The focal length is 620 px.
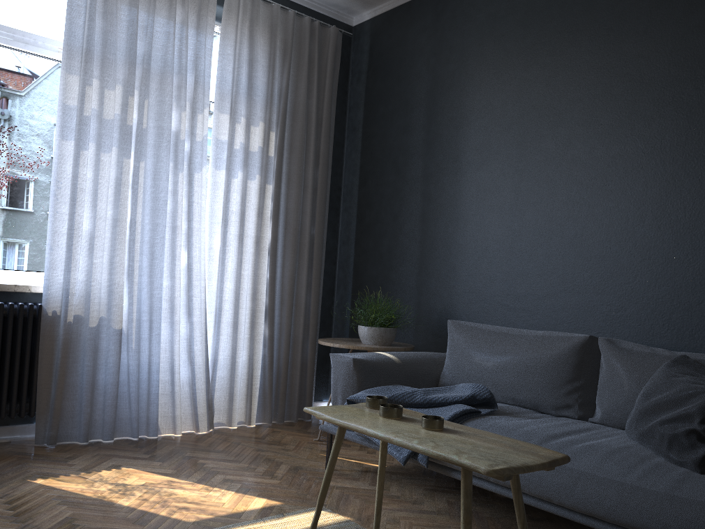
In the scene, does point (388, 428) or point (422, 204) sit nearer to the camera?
point (388, 428)

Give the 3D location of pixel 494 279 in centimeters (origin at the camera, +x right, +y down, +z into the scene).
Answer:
(82, 9, 356)

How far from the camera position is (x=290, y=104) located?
13.9ft

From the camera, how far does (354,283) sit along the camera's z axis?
14.8ft

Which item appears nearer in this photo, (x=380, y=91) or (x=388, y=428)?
(x=388, y=428)

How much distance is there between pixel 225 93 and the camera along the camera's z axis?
3.90 m

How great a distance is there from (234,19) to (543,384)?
9.46ft

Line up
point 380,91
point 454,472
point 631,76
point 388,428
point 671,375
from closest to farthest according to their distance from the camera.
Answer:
1. point 388,428
2. point 671,375
3. point 454,472
4. point 631,76
5. point 380,91

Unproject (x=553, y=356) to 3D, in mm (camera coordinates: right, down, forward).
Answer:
(920, 419, 2818)

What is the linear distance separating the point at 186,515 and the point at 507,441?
55.3 inches

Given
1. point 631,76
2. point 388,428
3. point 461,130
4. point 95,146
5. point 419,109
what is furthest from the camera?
point 419,109

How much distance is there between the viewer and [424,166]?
4.07 m

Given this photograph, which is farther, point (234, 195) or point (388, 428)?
point (234, 195)

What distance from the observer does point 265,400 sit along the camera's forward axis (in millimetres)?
4099

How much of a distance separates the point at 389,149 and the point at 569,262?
1.65 metres

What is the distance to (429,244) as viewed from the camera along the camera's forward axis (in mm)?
3979

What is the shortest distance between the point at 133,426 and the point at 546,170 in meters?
2.70

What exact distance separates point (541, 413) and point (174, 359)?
2.06 metres

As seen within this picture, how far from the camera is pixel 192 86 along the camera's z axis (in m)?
3.77

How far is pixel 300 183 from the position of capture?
4.22 m

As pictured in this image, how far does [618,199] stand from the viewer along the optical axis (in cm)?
303

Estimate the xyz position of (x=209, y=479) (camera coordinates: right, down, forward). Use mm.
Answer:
(-664, 1002, 2862)

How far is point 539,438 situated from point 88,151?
8.81ft
